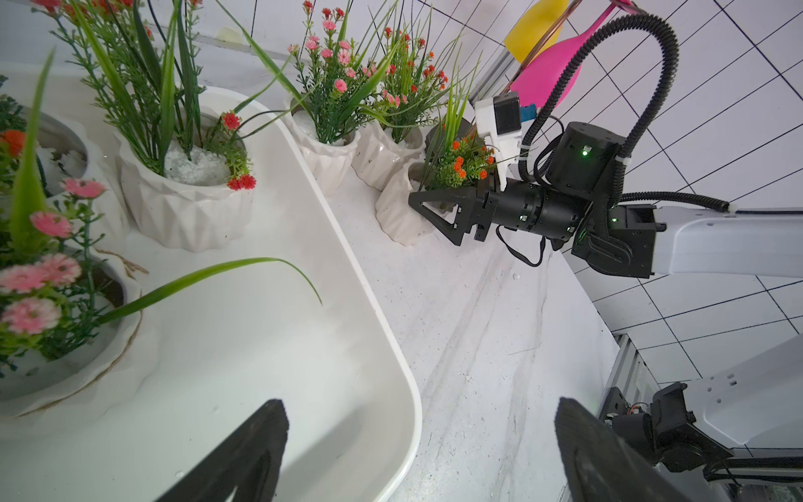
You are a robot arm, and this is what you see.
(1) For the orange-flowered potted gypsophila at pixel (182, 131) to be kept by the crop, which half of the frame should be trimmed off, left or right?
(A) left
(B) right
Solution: B
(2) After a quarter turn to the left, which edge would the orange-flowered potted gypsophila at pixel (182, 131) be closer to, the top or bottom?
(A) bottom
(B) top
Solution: A
